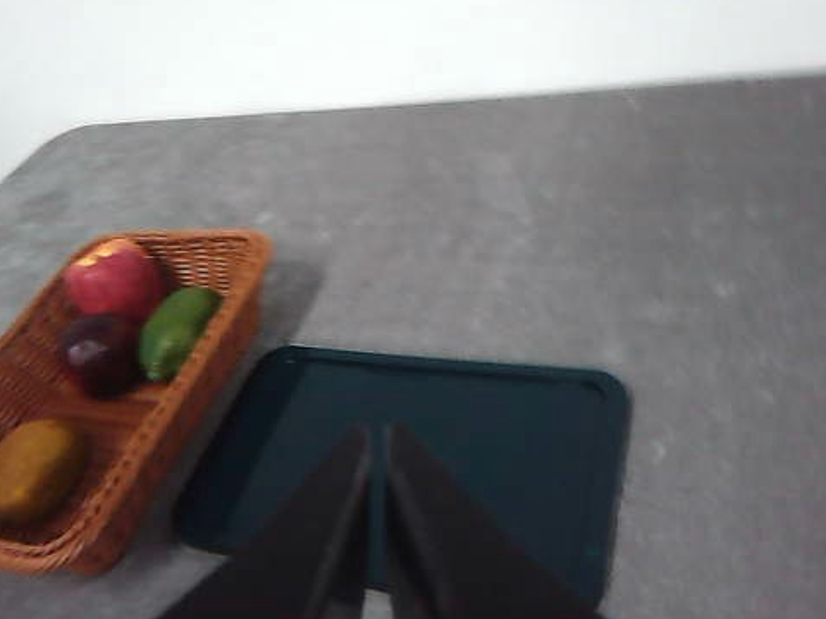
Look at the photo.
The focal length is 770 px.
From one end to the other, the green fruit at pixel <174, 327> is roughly 7.3 centimetres.
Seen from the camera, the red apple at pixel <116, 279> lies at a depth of 60.7 centimetres.
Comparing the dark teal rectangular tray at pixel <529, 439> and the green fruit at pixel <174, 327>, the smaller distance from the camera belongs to the dark teal rectangular tray.
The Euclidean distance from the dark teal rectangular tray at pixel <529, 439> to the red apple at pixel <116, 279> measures 33.9 centimetres.
